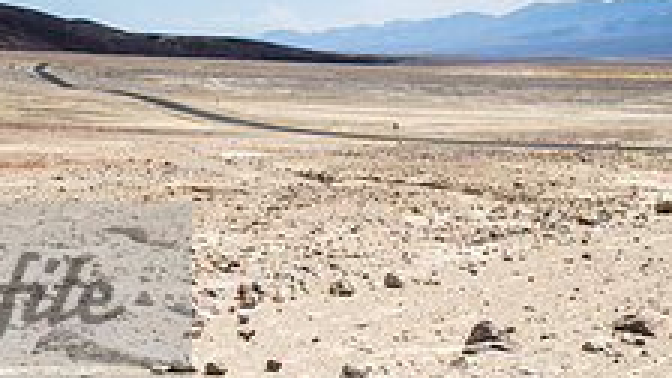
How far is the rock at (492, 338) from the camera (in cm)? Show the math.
Edge pixels: (466, 338), (513, 334)
True span ~ 38.2 cm
Span in pixels = sqrt((513 - 466)**2 + (338 - 334)**2) = 47 px
Focal length ~ 1050 px
Distance = focal length * true span / span in pixels = 1050 * 38.2 / 47 = 853.4 cm
